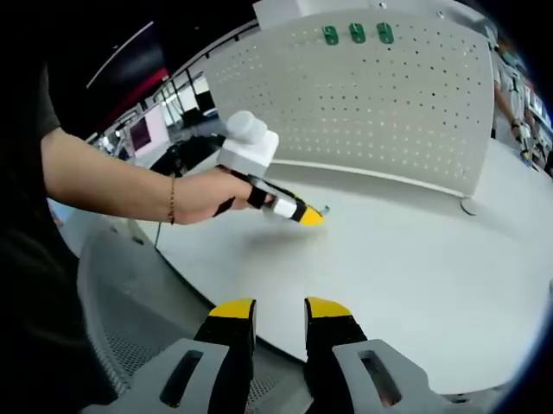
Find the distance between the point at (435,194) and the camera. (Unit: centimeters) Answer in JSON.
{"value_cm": 28.4}
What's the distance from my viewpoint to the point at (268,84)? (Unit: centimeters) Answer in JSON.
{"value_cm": 35.2}
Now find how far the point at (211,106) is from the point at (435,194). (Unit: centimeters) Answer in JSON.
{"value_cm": 309.7}
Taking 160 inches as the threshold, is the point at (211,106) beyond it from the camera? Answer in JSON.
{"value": false}
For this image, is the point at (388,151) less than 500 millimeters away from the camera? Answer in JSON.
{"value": true}
